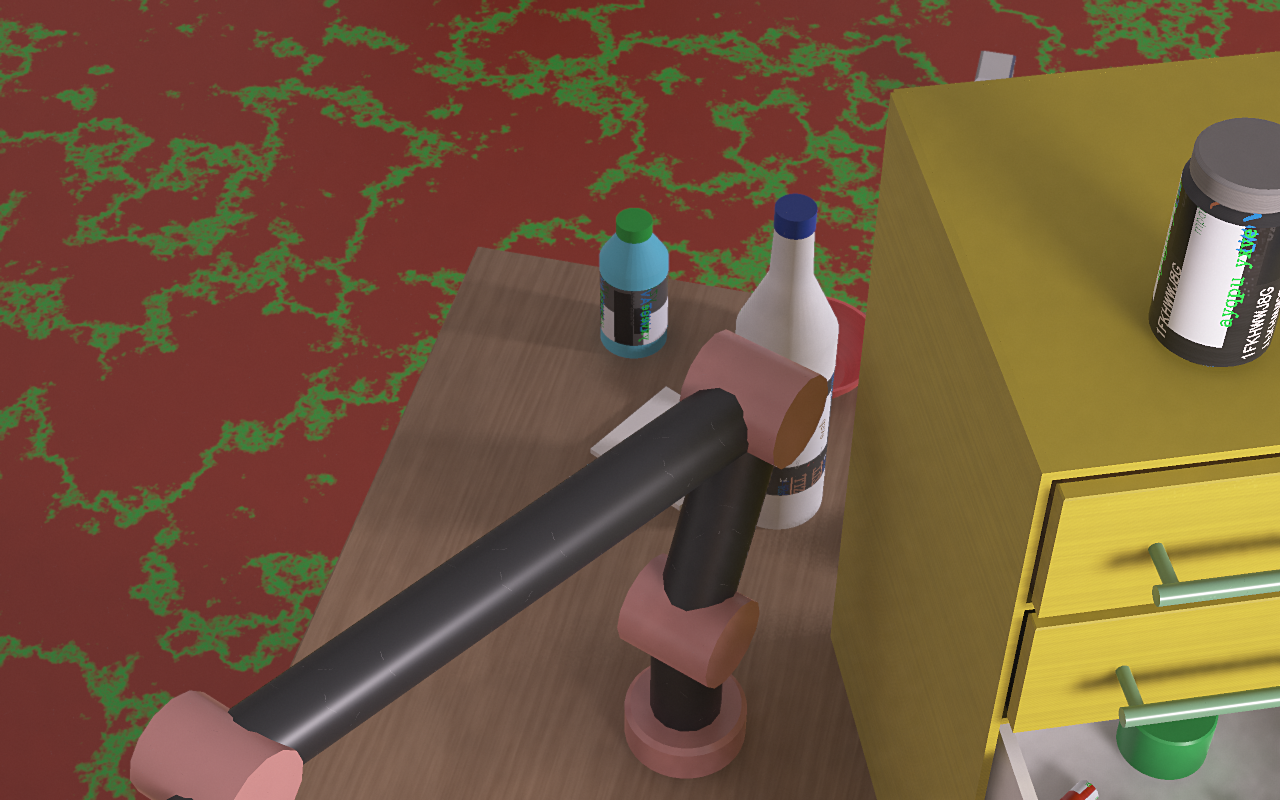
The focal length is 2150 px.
- Guess how far the bottle located at (633, 287) is from the lens. (Unit: meters)
- 1.8 m
- Guess how far the jar located at (1223, 248) is from the lens. (Unit: meters)
- 1.0 m
- Guess how far point (443, 681) is from the lens. (Unit: meters)
- 1.6 m
